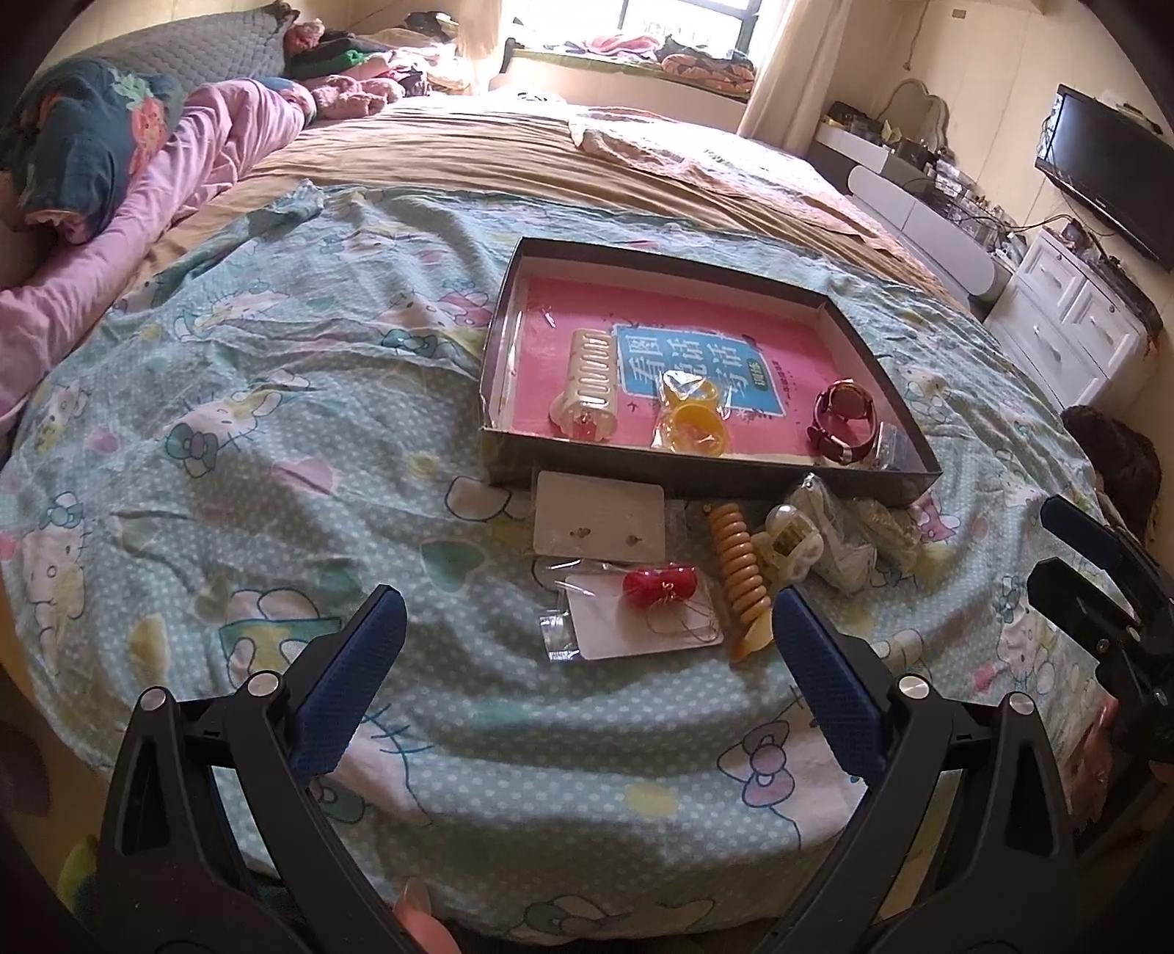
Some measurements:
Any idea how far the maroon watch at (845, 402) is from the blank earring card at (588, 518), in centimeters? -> 23.1 centimeters
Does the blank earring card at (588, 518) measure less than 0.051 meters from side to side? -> yep
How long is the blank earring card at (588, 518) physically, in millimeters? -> 65 millimeters
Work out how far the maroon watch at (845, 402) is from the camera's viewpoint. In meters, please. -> 0.304 meters
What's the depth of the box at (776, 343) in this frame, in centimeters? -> 36.8 centimeters
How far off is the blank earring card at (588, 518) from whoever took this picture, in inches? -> 8.3 inches
